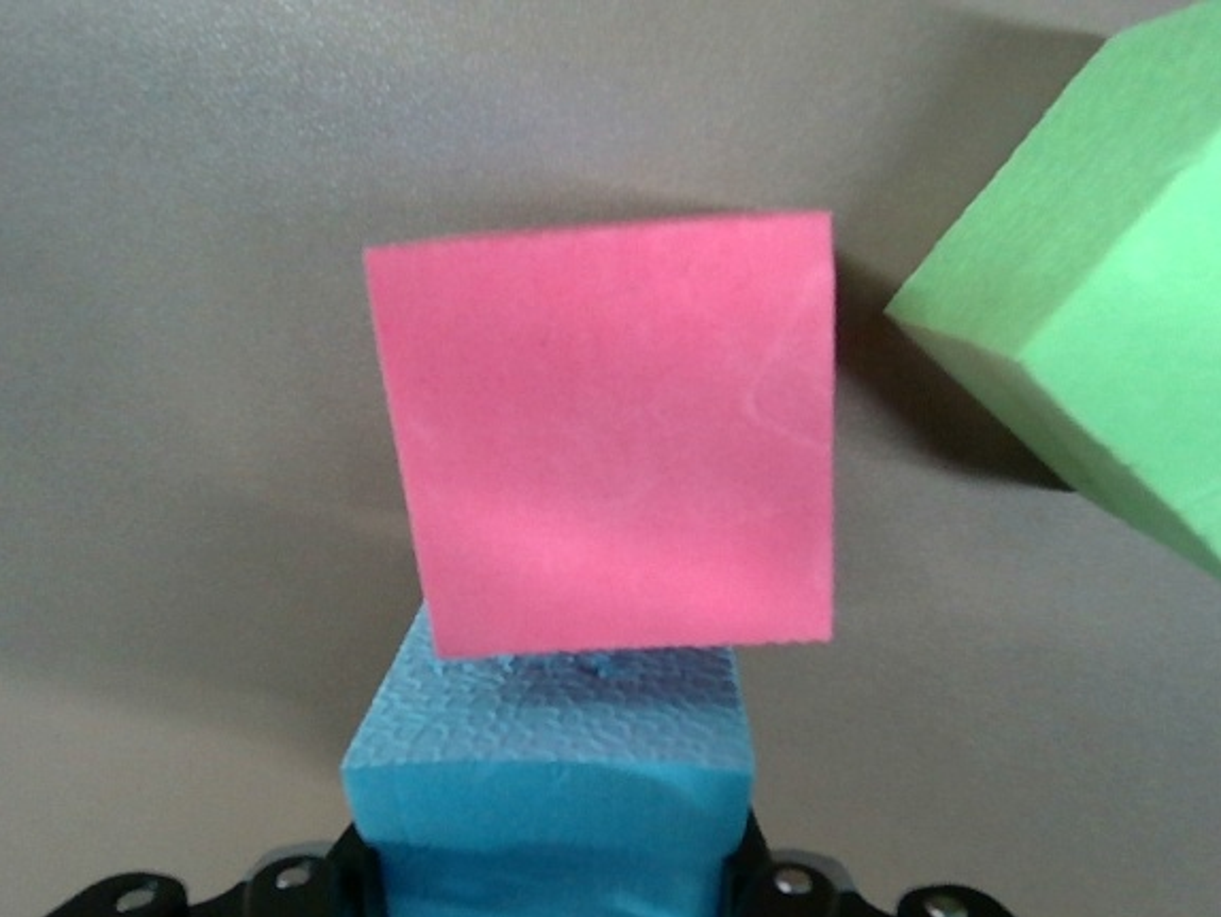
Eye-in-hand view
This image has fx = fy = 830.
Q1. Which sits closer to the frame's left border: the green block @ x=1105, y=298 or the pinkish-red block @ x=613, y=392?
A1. the pinkish-red block

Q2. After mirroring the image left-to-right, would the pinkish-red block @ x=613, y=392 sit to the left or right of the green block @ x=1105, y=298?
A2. right

